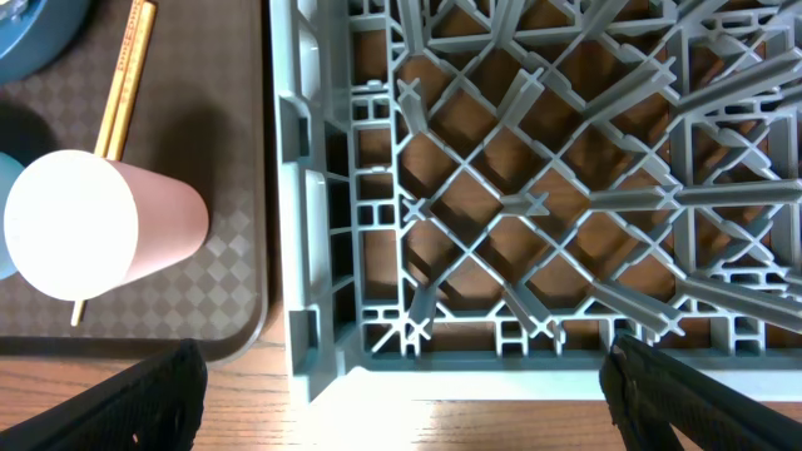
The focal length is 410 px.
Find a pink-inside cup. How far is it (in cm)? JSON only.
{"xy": [107, 221], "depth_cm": 20.2}
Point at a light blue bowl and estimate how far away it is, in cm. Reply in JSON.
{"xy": [38, 33], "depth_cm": 25.4}
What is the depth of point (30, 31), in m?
0.247
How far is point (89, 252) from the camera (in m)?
0.204
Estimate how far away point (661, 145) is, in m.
0.246
